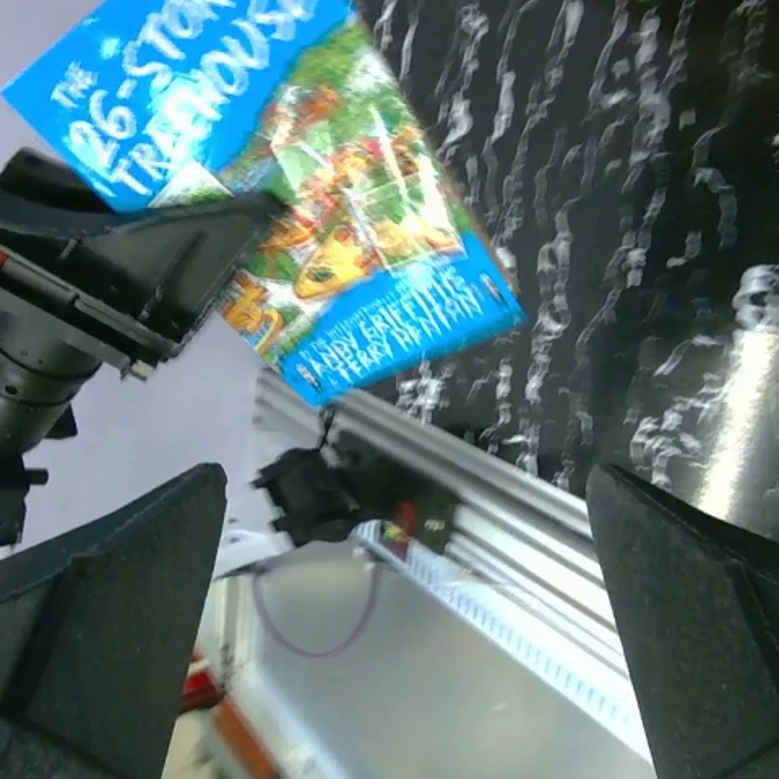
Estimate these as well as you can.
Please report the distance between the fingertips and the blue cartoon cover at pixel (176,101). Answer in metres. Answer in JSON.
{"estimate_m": 0.187}
